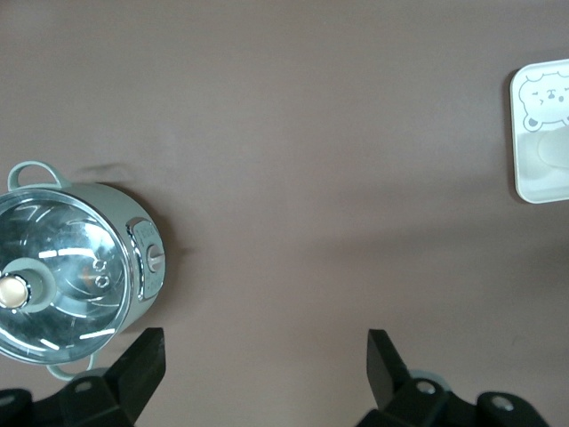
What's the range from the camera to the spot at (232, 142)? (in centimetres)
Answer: Its depth is about 56.7 cm.
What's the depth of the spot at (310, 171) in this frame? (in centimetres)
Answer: Close to 57.1 cm.
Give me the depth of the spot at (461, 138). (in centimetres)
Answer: Looks like 56.4 cm.
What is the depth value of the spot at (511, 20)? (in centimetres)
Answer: It's roughly 54.3 cm from the lens.
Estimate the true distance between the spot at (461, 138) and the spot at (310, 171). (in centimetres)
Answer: Somewhere around 25.5 cm.
